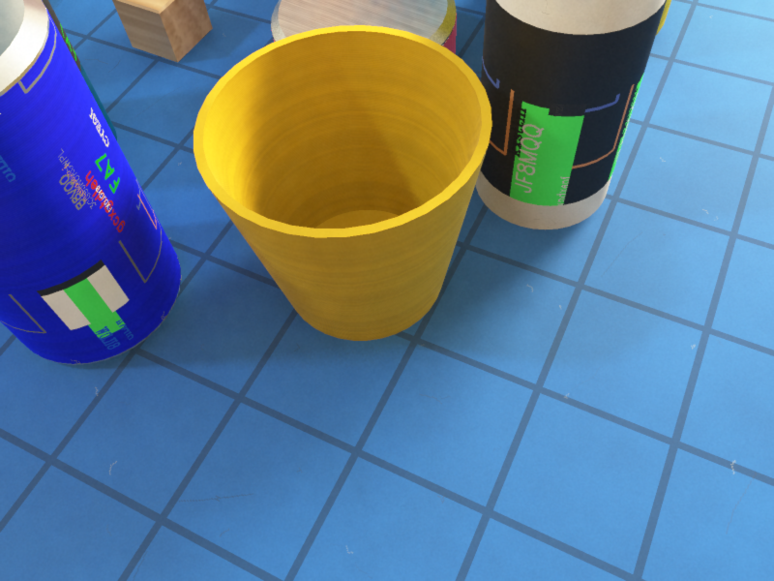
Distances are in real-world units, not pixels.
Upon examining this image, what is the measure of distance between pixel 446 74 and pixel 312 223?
3.43 inches

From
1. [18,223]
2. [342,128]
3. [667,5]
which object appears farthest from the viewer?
[667,5]

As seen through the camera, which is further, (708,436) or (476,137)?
(708,436)

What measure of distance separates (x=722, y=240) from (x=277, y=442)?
0.19 metres

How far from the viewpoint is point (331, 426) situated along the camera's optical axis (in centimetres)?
24.1

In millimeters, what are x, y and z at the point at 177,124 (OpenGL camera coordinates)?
(-100, 79, -330)

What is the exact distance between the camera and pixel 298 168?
0.26m

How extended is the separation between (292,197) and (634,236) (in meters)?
0.14

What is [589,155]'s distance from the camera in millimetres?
249

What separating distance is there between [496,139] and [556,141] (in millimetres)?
24

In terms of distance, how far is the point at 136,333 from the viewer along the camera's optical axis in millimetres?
255

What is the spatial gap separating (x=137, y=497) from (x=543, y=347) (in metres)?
0.15

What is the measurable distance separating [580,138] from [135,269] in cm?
16.0

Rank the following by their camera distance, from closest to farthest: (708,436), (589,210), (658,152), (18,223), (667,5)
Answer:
(18,223)
(708,436)
(589,210)
(658,152)
(667,5)

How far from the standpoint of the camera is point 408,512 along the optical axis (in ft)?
0.73

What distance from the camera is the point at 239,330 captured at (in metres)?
0.27

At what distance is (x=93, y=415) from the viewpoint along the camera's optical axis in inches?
9.80

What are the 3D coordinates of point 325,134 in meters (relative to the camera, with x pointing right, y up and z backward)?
(-0.023, 0.058, -0.260)

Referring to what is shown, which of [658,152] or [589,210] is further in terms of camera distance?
[658,152]

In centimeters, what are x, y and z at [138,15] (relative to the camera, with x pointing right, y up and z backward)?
(-12.1, 13.4, -33.9)

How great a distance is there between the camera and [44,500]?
233 mm

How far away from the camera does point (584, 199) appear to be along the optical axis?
0.891ft
